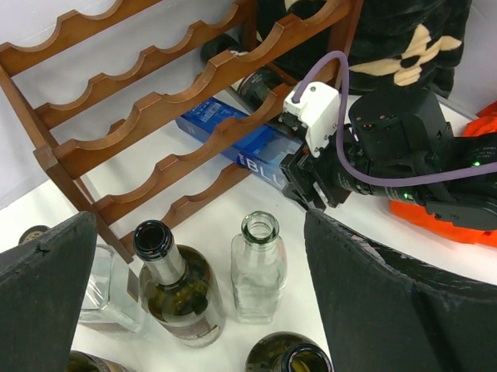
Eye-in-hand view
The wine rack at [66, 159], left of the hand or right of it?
left
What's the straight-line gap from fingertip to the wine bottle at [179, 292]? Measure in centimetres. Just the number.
18.9
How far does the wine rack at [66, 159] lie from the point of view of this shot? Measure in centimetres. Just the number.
34.1
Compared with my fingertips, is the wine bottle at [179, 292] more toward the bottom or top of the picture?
bottom
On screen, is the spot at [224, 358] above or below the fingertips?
below
